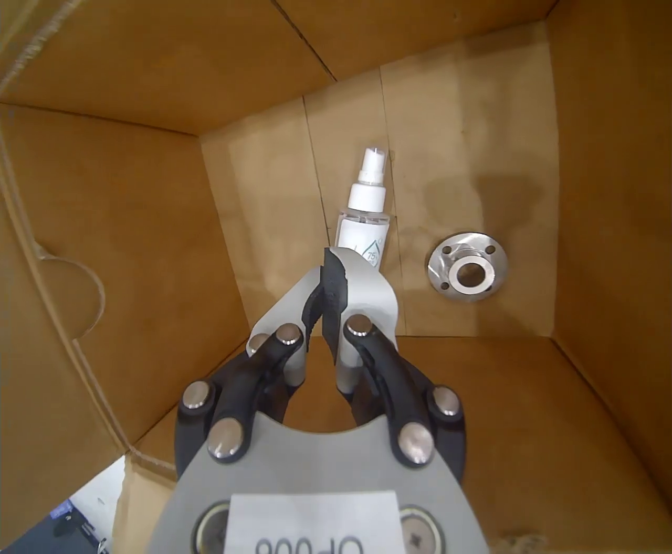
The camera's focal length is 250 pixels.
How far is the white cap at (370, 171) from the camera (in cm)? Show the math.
Real size: about 4.5 cm
Opposite edges: (365, 211), (374, 148)
Apparent size = sqrt((374 - 365)^2 + (211 - 148)^2) = 64 px
Depth = focal length * real size / apparent size = 250 * 4.5 / 64 = 17.6 cm
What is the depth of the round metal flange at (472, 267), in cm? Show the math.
Real size: about 5.8 cm
Opposite edges: (427, 267), (507, 267)
Apparent size = 507 - 427 = 80 px
Depth = focal length * real size / apparent size = 250 * 5.8 / 80 = 18.1 cm
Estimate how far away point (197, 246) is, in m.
0.24
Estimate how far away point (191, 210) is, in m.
0.24
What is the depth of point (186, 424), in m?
0.07
